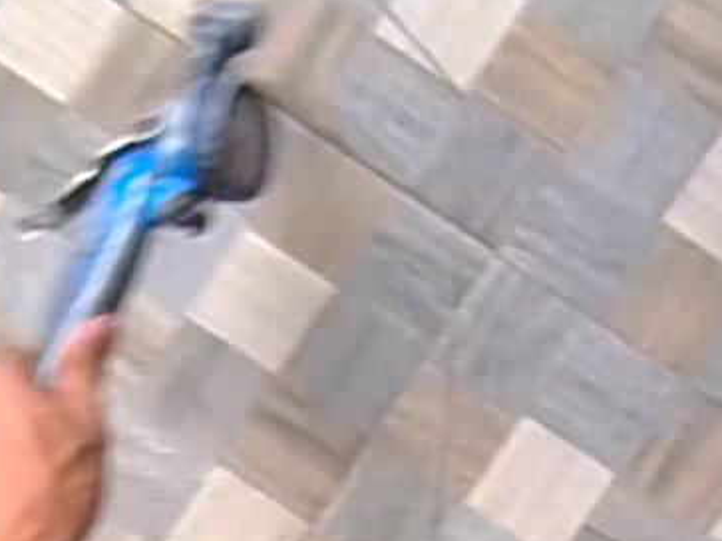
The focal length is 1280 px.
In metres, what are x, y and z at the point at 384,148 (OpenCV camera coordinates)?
(0.014, -0.073, 0.762)

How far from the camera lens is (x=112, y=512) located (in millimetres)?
790

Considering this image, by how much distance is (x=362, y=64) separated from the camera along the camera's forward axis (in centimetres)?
75.6

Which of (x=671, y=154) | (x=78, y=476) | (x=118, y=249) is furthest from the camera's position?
(x=671, y=154)

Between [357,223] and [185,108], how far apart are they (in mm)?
175

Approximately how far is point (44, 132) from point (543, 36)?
0.303 m

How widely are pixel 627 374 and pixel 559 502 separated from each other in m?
0.087

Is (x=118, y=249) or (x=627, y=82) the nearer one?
(x=118, y=249)

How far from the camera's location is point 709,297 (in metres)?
0.764

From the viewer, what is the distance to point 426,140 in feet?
2.497

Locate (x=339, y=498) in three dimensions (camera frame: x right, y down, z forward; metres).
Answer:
(-0.013, 0.139, 0.784)

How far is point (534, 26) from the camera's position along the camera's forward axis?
0.759 metres

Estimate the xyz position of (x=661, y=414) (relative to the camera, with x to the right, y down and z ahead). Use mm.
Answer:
(179, 86, 774)

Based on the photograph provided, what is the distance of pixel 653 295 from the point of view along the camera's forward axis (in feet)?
2.513

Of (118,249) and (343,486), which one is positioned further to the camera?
(343,486)

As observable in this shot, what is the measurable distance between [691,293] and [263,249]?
255 mm

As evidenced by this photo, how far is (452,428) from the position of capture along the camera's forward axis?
30.68 inches

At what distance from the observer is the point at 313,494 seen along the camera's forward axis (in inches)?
30.91

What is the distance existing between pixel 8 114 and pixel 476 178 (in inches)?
11.14

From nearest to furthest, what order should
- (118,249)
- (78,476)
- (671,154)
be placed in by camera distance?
(78,476)
(118,249)
(671,154)

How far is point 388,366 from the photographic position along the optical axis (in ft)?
2.542

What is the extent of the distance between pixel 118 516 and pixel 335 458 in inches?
5.46

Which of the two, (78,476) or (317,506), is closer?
(78,476)
